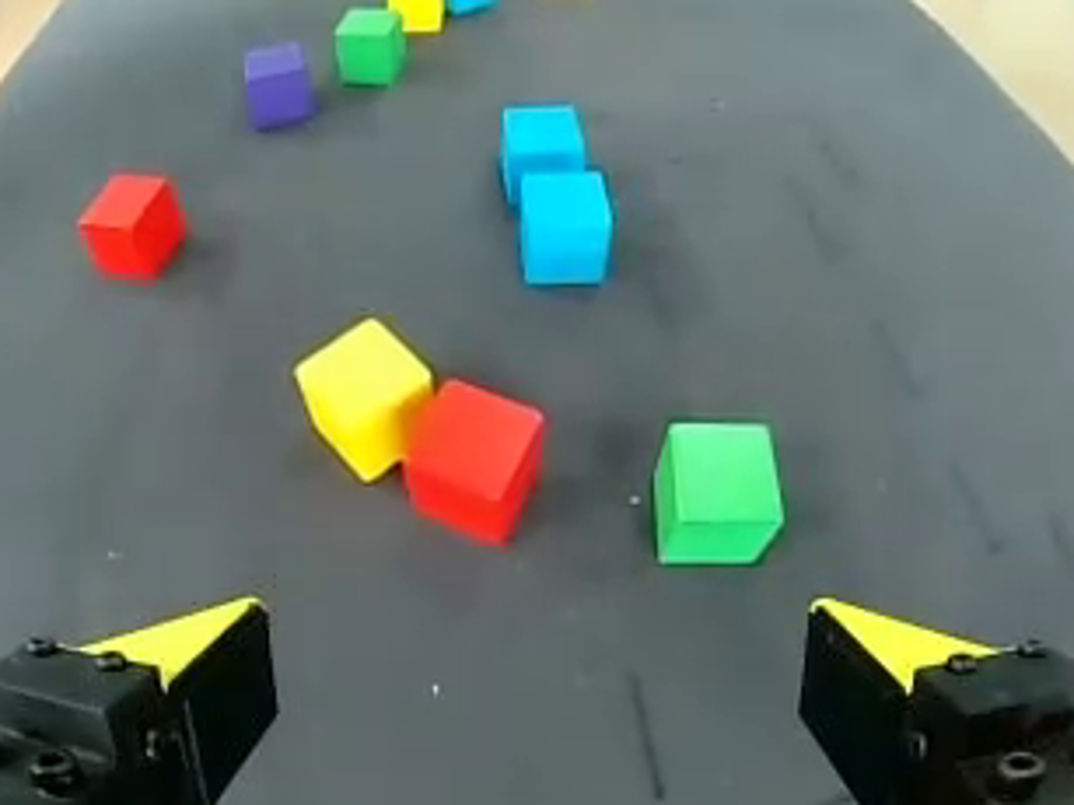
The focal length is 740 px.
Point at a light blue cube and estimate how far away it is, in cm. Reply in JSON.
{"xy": [561, 204], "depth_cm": 25.9}
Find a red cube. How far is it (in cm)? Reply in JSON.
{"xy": [477, 446], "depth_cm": 19.6}
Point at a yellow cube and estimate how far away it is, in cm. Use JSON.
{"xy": [369, 386], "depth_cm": 20.5}
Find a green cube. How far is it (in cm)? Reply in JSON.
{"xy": [718, 498], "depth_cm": 19.0}
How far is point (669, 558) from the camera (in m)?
0.204
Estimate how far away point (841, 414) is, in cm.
24.4
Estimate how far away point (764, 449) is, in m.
0.199
